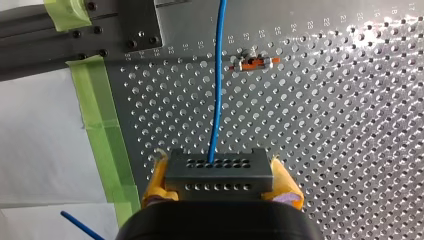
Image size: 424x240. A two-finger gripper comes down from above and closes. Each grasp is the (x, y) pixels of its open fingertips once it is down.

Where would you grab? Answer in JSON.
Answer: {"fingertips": [[250, 45], [254, 82]]}

